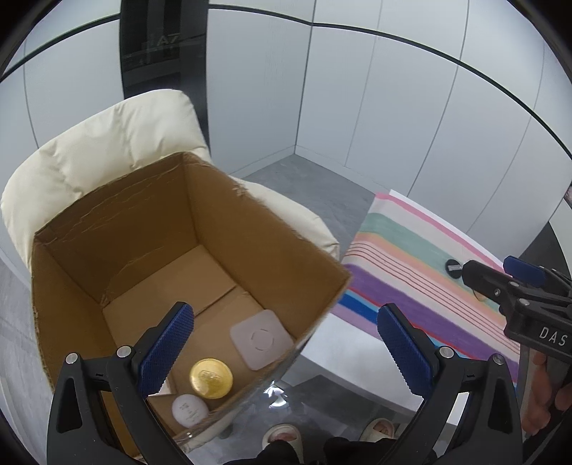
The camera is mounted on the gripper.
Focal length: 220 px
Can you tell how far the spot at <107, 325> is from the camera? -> Estimated at 28.4 centimeters.
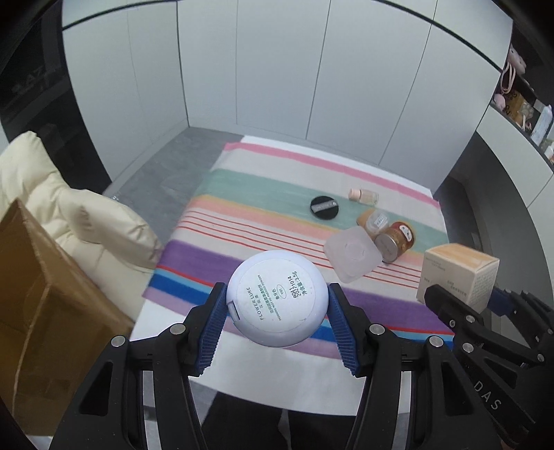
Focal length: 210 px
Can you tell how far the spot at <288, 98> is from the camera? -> Estimated at 104.3 centimeters.
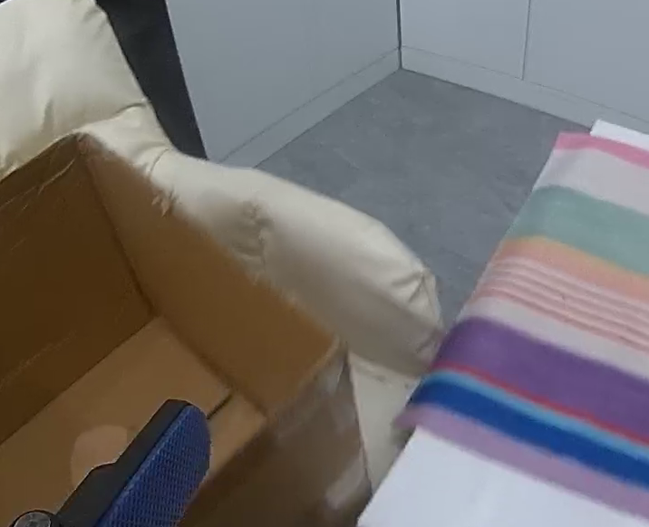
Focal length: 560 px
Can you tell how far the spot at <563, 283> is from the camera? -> Estimated at 44.6 centimeters.
